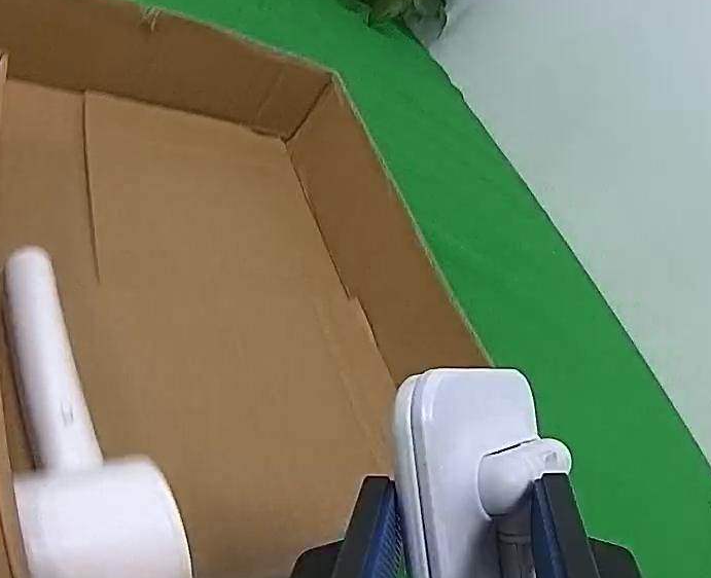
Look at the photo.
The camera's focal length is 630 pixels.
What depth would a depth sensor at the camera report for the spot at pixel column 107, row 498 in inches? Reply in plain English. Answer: Approximately 7.2 inches.
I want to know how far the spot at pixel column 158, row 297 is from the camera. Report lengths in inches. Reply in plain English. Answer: 12.8 inches from the camera.
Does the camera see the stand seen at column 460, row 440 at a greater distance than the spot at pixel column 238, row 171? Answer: No.
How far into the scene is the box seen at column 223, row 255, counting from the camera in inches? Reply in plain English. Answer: Approximately 14.7 inches.
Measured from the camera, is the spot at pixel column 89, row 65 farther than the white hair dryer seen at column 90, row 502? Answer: Yes.
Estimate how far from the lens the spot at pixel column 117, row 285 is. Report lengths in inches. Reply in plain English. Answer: The spot at pixel column 117, row 285 sits about 12.4 inches away.
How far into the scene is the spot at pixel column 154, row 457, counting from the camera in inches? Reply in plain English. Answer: The spot at pixel column 154, row 457 sits about 10.4 inches away.
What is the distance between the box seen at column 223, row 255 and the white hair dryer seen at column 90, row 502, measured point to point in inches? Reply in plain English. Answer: roughly 8.4 inches
